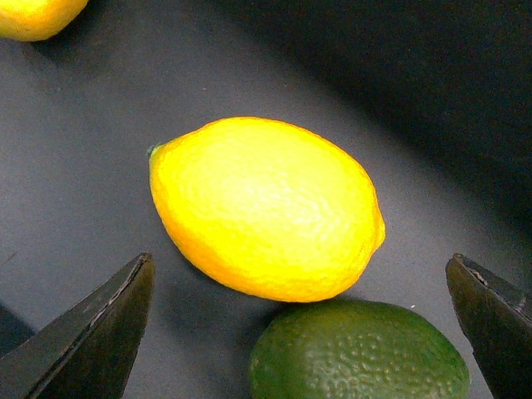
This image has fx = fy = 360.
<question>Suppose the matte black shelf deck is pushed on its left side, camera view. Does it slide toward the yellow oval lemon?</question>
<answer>yes</answer>
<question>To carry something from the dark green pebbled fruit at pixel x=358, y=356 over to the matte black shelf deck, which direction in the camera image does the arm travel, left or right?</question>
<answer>left</answer>
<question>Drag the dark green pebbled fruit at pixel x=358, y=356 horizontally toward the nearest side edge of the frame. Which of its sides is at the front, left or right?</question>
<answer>right</answer>
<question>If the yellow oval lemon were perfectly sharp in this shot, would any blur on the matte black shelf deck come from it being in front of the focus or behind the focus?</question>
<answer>behind the focus</answer>
